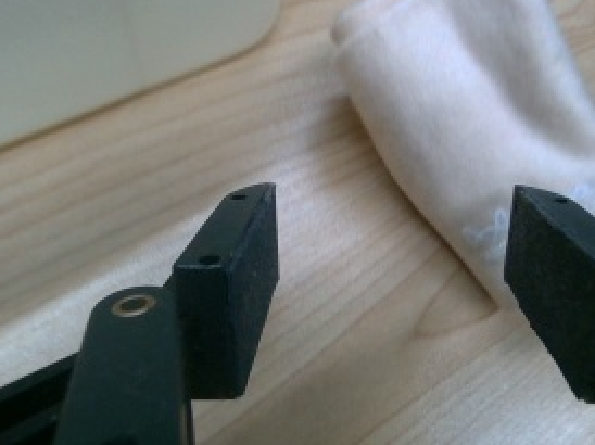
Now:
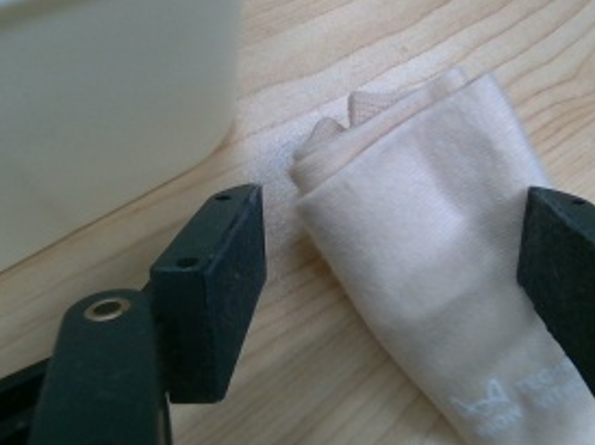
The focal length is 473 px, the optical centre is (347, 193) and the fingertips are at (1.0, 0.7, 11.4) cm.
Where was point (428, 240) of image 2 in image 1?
[450, 84]
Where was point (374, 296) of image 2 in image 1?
[397, 136]
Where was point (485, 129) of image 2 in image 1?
out of view
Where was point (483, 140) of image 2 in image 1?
out of view
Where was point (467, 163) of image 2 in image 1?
[489, 17]
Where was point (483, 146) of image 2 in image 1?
out of view
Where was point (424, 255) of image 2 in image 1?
[444, 98]
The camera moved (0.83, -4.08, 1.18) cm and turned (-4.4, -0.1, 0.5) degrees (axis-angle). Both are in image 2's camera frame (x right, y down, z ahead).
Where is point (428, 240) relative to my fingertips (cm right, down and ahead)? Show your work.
Same point in image 1: (450, 84)
Lens distortion: small
With the camera's turn undone = (450, 84) rotated by (4.4, 0.1, -0.5) degrees = (452, 44)
Parallax in y = 44 - 240 = -196 px
Pixels from centre = 44 - 193 = -149 px
Depth = (focal length * move down - pixels from centre * move ahead) / parallax = (473 * (-4.08) - (-149) * 1.18) / (-196) = (-1929.84 - (-175.82)) / (-196) = -1754.02 / (-196) = 8.9 cm
Right of the camera = (x - centre x) * depth / focal length = (428 - 347) * 8.9 / 473 = 1.5 cm
Down from the camera = (y - centre y) * depth / focal length = (240 - 193) * 8.9 / 473 = 0.9 cm
From the fingertips = (right, down, depth) - fingertips = (1.5, 0.9, 8.9) - (1.0, 0.7, 11.4) = (0.5, 0.2, -2.5) cm
Would the fingertips close on that exact spot? yes
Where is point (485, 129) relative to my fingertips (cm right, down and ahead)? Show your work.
Same point in image 1: out of view, so can't triangulate
Depth by eye ≈ 9.7 cm
Right of the camera = (x - centre x) * depth / focal length = (485 - 347) * 9.7 / 473 = 2.8 cm
Down from the camera = (y - centre y) * depth / focal length = (129 - 193) * 9.7 / 473 = -1.3 cm
From the fingertips = (right, down, depth) - fingertips = (2.8, -1.3, 9.7) - (1.0, 0.7, 11.4) = (1.8, -2.0, -1.7) cm
Would the fingertips close on that exact spot? no
